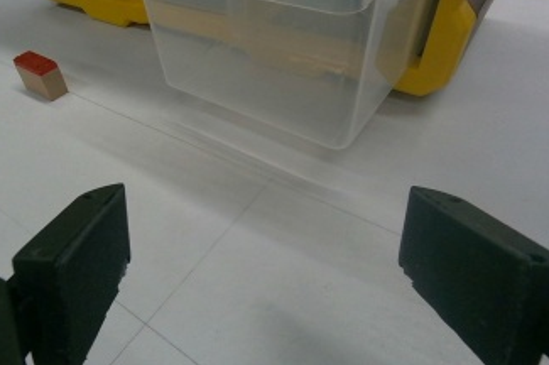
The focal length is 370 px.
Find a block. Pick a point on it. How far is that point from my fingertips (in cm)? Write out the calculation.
Where the fingertips would meet: at (259, 210), depth ≈ 11.2 cm
Block: at (41, 73), depth ≈ 24.7 cm
Forward = object depth - fingertip depth = 24.7 - 11.2 = 13.5 cm
Right of the fingertips ≈ -13.7 cm
Down from the fingertips ≈ -8.5 cm
Straight-line distance = √(forward² + right² + down²) = √(13.5² + (-13.7)² + (-8.5)²) = 21.0 cm
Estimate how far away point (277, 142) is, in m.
0.213
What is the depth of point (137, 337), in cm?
14.5
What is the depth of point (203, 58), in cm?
18.3
